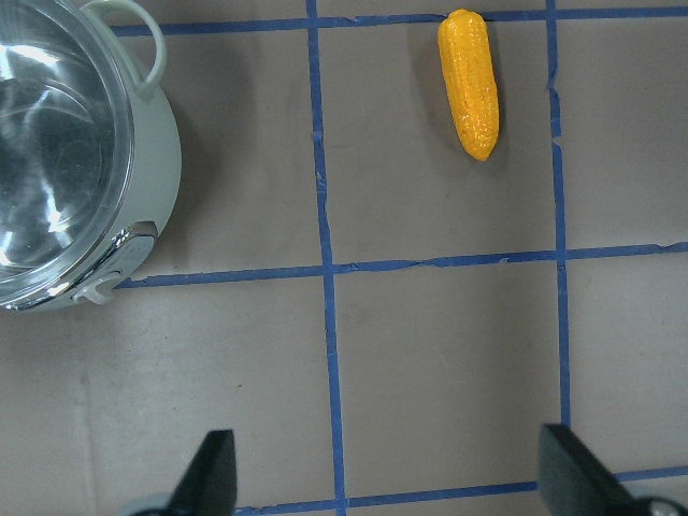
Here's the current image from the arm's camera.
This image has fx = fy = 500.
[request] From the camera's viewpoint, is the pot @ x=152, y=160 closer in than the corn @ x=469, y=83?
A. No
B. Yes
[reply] B
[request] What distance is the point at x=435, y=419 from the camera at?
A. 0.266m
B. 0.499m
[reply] B
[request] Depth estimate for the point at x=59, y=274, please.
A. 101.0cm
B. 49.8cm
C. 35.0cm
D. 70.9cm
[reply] C
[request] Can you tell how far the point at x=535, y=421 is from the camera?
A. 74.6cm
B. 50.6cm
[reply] B
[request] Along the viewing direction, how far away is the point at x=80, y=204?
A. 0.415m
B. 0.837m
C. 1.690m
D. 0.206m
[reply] A
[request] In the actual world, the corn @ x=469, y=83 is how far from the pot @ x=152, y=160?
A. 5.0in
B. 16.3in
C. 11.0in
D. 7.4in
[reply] C
